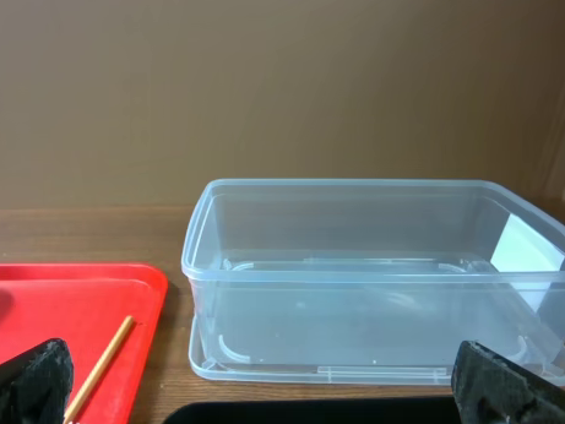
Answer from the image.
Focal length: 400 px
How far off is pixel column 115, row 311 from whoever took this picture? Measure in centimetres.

That's 38.5 centimetres.

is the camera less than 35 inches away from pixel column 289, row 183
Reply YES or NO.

YES

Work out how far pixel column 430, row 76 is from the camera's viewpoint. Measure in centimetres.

That's 57.1 centimetres.

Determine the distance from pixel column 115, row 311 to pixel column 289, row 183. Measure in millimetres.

Straight line: 222 millimetres.

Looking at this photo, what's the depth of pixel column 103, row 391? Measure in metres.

Approximately 0.300 metres.

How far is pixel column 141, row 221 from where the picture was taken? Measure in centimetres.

Pixel column 141, row 221 sits about 56.7 centimetres away.

